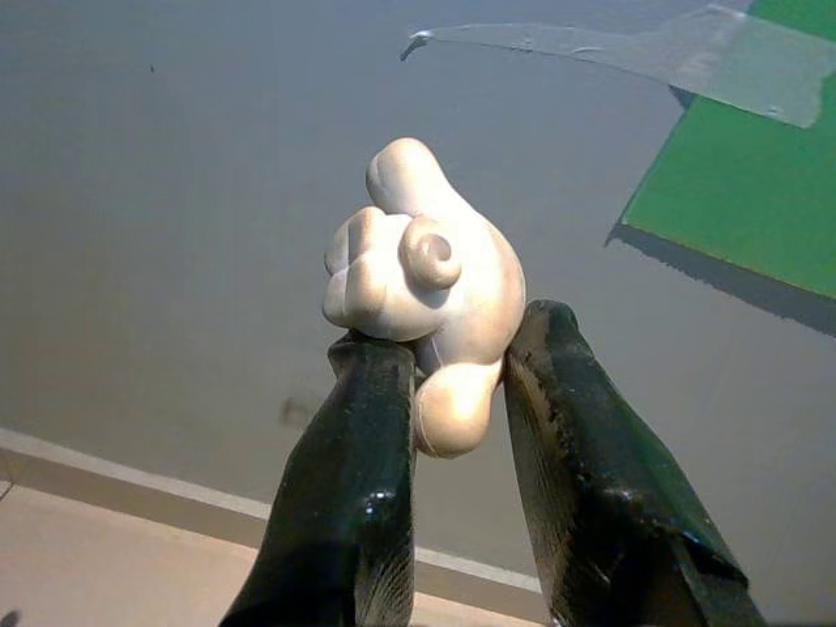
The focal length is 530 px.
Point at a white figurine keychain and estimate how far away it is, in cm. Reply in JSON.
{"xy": [425, 274], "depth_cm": 8.1}
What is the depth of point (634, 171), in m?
0.35
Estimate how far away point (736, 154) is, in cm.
32.6
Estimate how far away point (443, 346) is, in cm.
8.7
